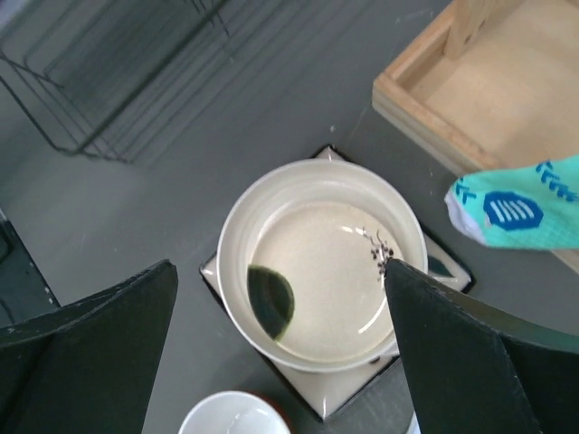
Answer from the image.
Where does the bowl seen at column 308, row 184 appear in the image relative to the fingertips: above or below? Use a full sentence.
In the image, the bowl seen at column 308, row 184 is above the fingertips.
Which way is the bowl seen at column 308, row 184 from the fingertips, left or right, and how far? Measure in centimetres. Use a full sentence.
Relative to the jaws, the side-to-side position of the bowl seen at column 308, row 184 is 2.3 centimetres to the right.
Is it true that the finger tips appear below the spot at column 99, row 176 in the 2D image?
Yes.
